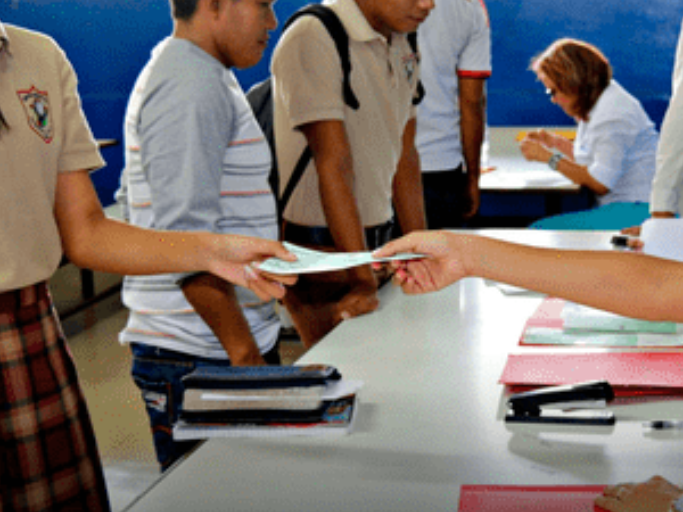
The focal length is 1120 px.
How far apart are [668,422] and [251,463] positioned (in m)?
0.56

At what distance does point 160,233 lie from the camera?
172 cm

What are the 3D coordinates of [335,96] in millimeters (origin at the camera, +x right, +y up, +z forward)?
(-11, 328, 2313)

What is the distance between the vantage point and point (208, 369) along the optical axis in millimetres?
1642

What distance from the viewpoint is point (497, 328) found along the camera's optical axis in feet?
6.83

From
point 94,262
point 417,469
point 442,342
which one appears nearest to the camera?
point 417,469

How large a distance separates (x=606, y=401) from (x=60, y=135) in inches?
33.2

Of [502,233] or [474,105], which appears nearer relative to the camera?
[502,233]

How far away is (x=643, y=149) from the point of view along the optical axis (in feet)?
14.6

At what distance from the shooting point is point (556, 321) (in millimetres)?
2048

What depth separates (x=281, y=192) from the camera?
8.12ft

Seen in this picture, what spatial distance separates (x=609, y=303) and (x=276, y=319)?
0.72m

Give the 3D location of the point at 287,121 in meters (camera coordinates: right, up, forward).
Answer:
(-0.11, 0.29, 2.43)

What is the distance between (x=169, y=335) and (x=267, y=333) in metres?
0.18

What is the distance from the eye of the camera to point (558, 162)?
470 cm

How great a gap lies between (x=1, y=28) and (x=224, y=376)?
0.55 metres

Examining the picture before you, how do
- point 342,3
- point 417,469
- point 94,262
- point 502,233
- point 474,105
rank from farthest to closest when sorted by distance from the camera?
1. point 474,105
2. point 502,233
3. point 342,3
4. point 94,262
5. point 417,469

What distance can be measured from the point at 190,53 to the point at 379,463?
2.86 feet

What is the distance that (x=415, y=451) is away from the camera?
1.47 metres

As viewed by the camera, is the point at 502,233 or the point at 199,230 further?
the point at 502,233

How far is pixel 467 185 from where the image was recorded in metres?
3.86

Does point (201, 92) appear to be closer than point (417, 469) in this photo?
No

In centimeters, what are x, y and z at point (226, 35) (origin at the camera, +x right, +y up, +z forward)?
(-21, 40, 206)
